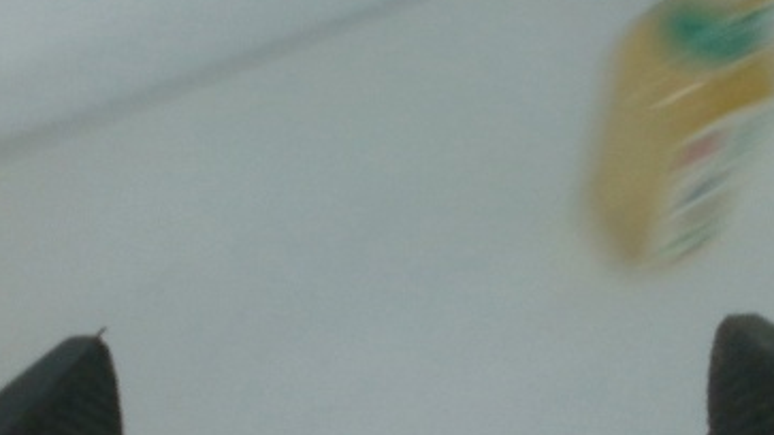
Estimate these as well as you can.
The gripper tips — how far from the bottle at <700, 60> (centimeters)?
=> 28.7 cm.
